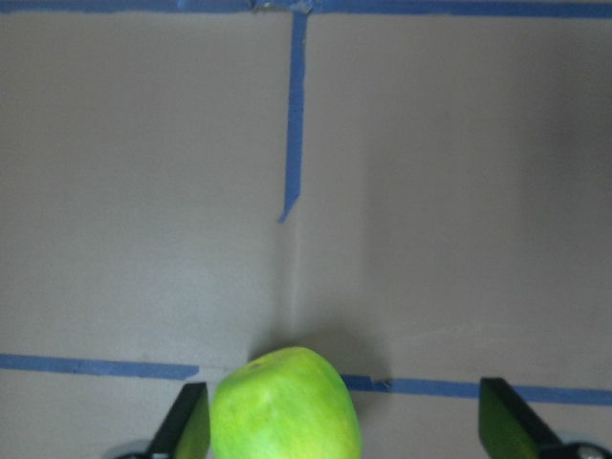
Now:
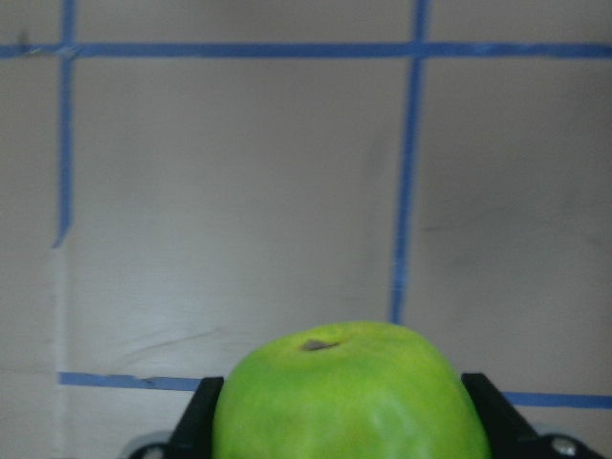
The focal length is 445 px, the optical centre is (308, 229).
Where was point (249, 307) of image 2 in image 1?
[505, 297]
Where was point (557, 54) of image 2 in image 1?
out of view
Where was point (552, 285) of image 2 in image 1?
out of view
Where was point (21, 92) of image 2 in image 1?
[248, 50]
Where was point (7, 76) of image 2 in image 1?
[233, 33]
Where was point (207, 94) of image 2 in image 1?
[465, 54]
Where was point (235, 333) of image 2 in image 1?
[488, 327]
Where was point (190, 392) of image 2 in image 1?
[430, 398]
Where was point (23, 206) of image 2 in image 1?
[241, 177]
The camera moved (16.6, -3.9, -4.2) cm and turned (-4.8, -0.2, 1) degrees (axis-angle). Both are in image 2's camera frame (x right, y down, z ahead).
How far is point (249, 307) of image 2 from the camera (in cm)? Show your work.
Match in image 1: (505, 297)
Lens distortion: small
With the camera's turn undone = (505, 297) rotated by (4.8, 0.2, -1) degrees = (506, 256)
Shift in x = 506 - 249 = 257 px
Pixels from centre = 506 - 308 = 198 px
Depth = (focal length * move right - pixels from centre * move ahead) / shift = (445 * 16.6 - 198 * (-4.2)) / 257 = (7387 - (-831.6)) / 257 = 8218.6 / 257 = 32.0 cm
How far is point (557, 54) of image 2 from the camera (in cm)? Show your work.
Match in image 1: out of view, so can't triangulate
Estimated depth: about 29.0 cm
